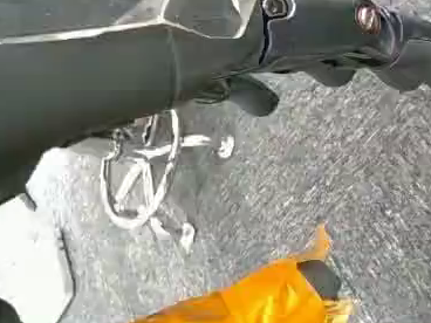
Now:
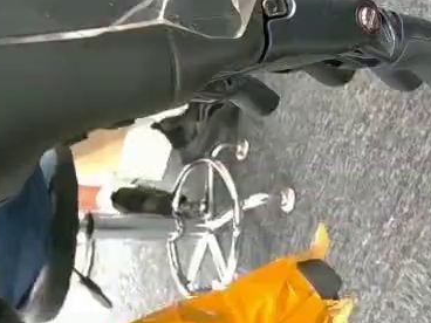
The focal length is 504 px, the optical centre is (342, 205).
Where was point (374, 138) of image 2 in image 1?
[316, 110]
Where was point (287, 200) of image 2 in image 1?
[225, 147]
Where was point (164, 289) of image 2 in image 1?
[91, 203]
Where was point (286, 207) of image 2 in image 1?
[223, 154]
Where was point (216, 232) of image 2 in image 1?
[151, 161]
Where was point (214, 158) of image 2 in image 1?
hidden
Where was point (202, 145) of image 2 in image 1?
hidden
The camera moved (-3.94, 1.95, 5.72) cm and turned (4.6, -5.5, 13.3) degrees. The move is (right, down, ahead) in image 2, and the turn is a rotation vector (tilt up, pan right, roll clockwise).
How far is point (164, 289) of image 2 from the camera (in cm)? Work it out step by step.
Match in image 1: (91, 203)
Lens distortion: small
Corrected for the turn = (91, 203) rotated by (-4.6, 5.5, -13.3) degrees = (157, 293)
Disparity in x = 157 - 164 = -7 px, too small to triangulate
Depth ≈ 130.2 cm
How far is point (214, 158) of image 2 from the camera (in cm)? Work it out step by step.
Match in image 1: hidden, so can't triangulate
Depth ≈ 113.8 cm
